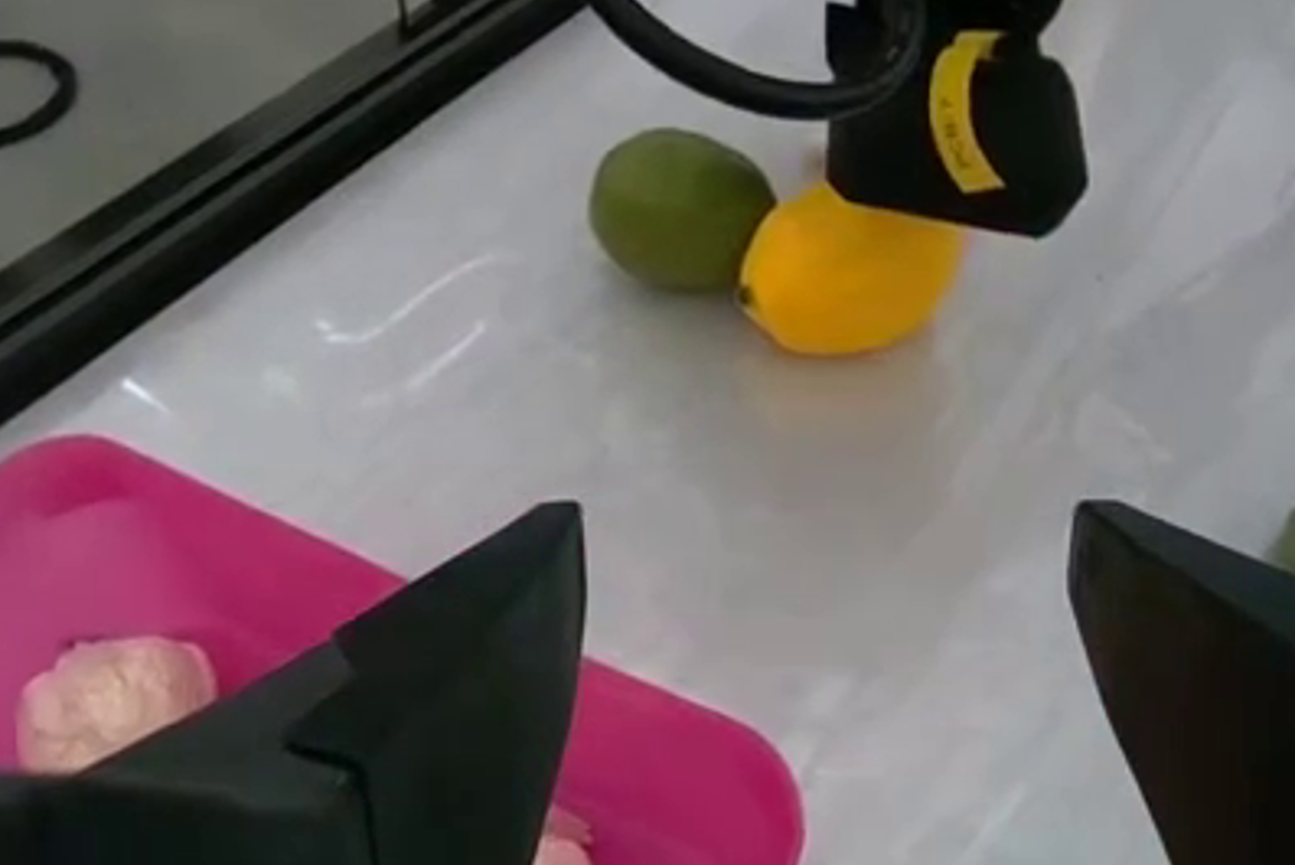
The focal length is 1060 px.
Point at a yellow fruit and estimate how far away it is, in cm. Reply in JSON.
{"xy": [846, 262], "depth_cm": 30.8}
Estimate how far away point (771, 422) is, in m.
0.318
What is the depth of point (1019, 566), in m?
0.288
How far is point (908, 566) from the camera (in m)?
0.287
